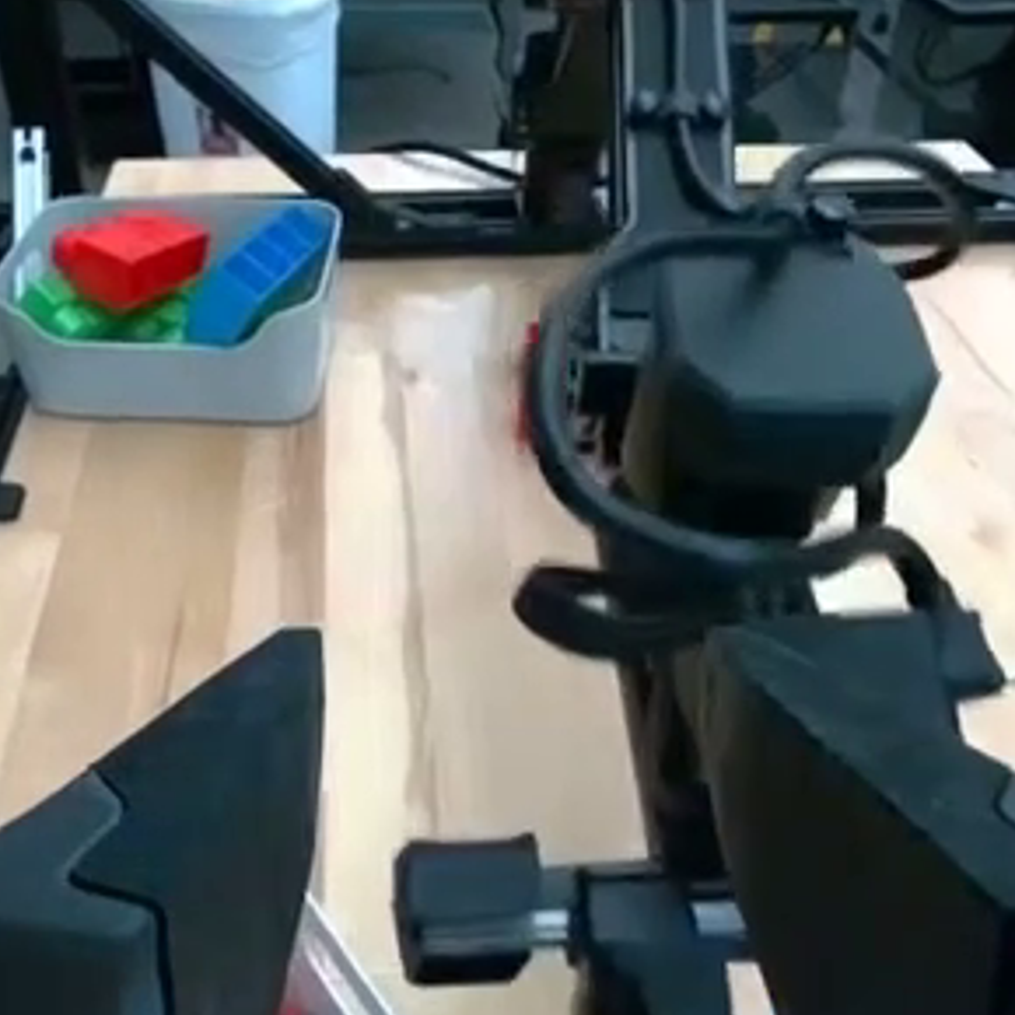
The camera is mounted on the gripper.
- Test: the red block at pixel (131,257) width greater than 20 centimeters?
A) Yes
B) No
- B
